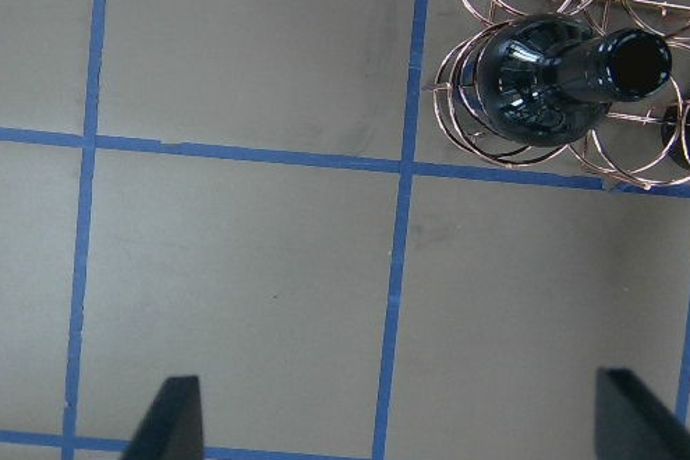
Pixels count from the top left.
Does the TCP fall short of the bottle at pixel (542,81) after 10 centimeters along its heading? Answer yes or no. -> yes
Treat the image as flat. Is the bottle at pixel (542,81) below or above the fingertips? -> above
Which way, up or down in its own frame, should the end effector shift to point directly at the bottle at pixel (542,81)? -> up
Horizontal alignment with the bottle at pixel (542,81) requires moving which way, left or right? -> right
